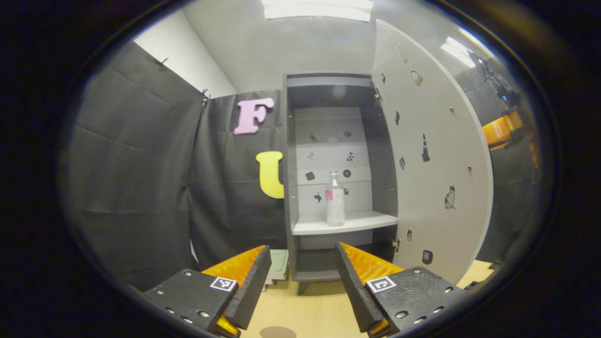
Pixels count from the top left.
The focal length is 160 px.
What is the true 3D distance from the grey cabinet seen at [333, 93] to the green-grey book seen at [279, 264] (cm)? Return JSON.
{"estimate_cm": 87.5}

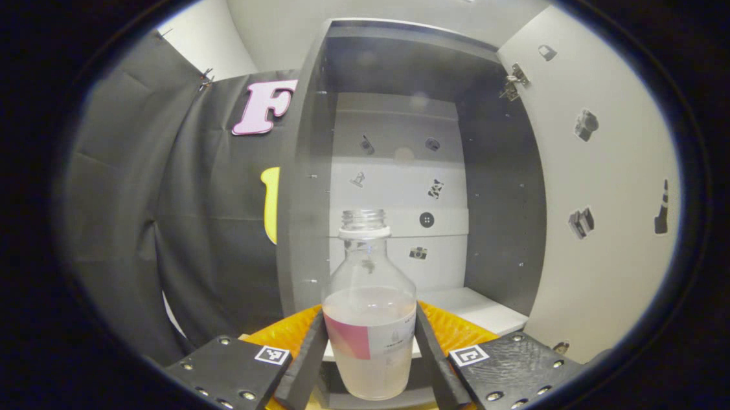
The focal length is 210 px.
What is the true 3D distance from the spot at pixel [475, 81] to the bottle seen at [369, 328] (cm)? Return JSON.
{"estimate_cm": 58.1}

